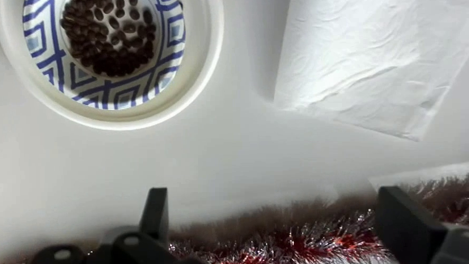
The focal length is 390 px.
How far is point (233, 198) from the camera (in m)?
0.505
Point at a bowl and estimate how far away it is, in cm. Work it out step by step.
Position in the image: (172, 31)
Endpoints: (24, 36), (185, 36)
Apparent size = 185 - 24 = 161 px
Actual size: about 15.8 cm
Depth = focal length * actual size / apparent size = 390 * 15.8 / 161 = 38.3 cm
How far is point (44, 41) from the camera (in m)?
0.388
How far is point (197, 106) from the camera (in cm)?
43.8
